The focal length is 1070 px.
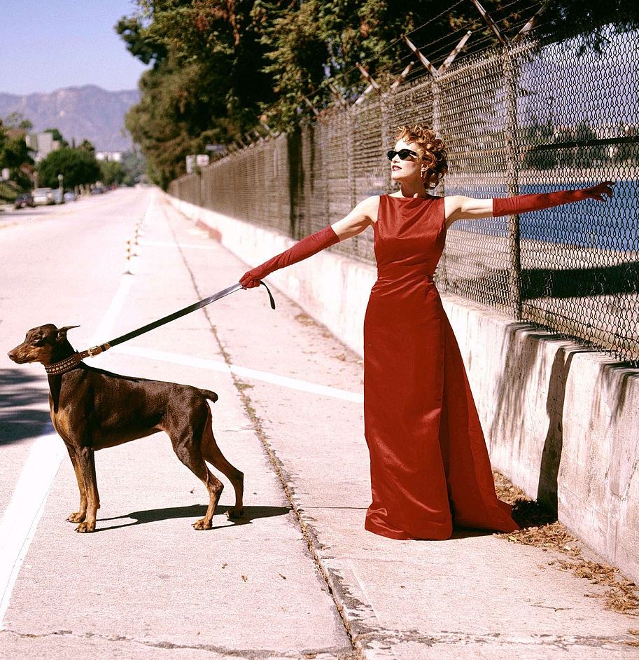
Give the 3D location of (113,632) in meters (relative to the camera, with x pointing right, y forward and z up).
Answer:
(-0.78, 4.07, -1.14)

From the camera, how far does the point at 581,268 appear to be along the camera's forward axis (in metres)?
6.12

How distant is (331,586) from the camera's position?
15.2 ft

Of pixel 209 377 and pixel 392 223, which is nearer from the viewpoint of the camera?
pixel 392 223

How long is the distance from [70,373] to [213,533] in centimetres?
109

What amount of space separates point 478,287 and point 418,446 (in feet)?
9.82

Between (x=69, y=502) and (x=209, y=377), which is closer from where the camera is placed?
(x=69, y=502)

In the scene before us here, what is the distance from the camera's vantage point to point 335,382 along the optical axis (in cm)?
1000

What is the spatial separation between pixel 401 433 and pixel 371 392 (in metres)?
0.26

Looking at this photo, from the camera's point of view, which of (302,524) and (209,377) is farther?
(209,377)

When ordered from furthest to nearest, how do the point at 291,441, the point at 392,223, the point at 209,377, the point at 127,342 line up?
the point at 127,342 → the point at 209,377 → the point at 291,441 → the point at 392,223

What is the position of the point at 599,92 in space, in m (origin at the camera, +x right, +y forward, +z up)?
(1.44, 5.52, 1.22)

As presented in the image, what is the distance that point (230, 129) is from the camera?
4949 centimetres

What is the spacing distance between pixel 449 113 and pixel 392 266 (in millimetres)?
3553

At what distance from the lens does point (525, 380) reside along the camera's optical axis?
20.1 feet

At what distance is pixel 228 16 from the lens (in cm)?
2027

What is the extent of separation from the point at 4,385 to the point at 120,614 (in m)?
5.89

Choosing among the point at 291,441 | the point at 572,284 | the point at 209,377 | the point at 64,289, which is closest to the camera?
the point at 572,284

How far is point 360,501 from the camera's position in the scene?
613cm

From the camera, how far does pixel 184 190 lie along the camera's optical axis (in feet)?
244

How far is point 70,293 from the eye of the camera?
1724 cm

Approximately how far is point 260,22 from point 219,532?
1630cm

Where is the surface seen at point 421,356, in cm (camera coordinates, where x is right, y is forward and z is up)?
(50, 527, -13)
